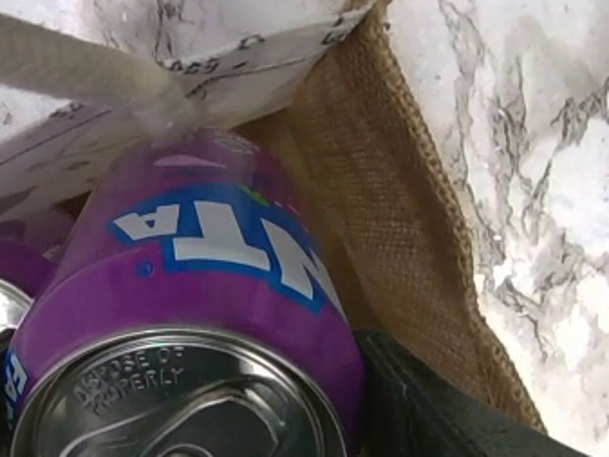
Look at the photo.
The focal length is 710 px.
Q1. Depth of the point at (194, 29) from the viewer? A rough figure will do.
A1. I'd say 28 cm.

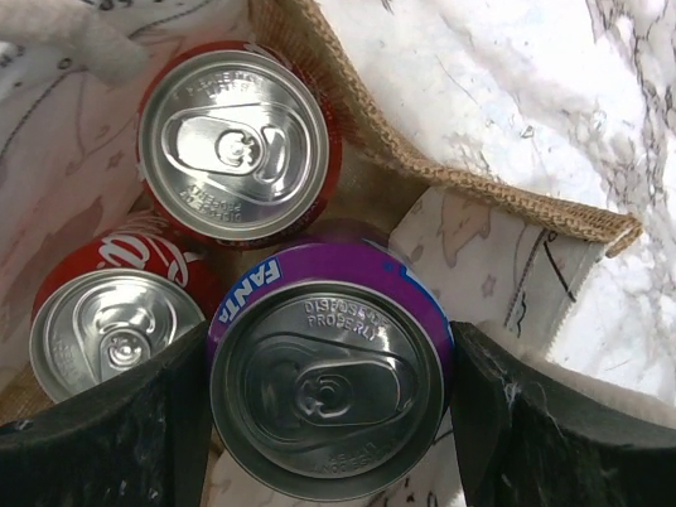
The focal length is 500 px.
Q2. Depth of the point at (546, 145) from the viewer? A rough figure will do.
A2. I'd say 28 cm.

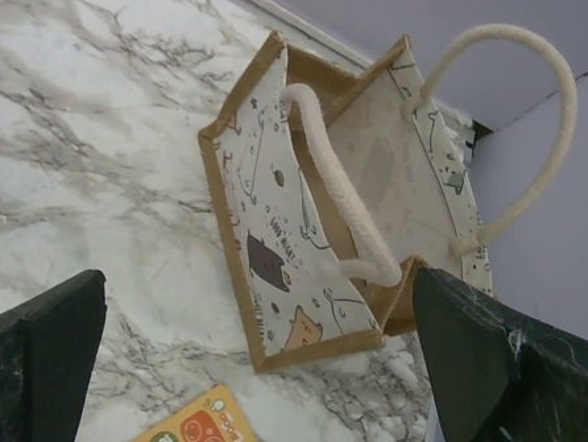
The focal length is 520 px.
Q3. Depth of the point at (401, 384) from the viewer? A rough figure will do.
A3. I'd say 49 cm.

